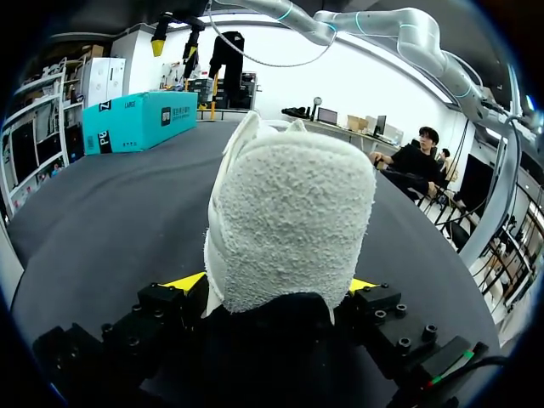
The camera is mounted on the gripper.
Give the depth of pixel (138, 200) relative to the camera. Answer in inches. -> Roughly 7.7 inches from the viewpoint.
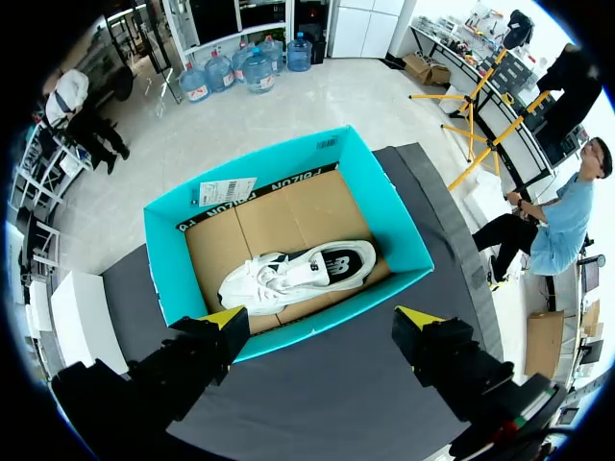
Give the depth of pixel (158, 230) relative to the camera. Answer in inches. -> Roughly 10.8 inches from the viewpoint.
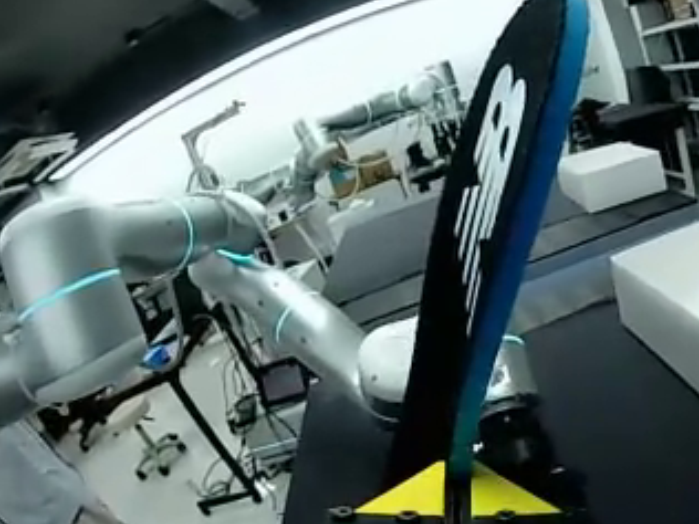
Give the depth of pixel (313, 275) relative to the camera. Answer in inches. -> Roughly 112.1 inches from the viewpoint.
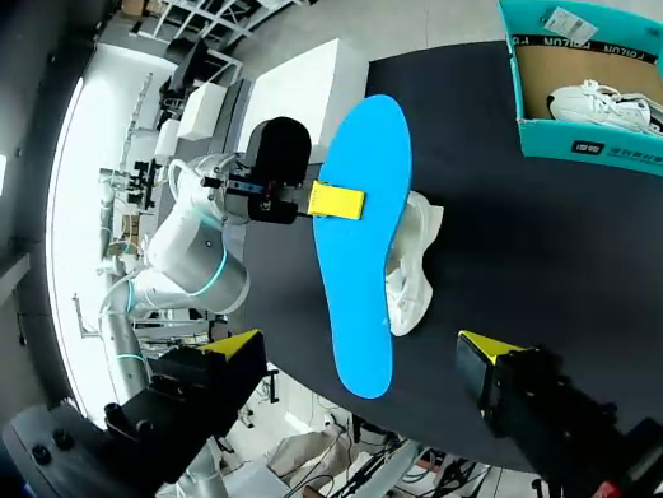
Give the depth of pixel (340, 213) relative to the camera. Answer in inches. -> Roughly 7.7 inches from the viewpoint.
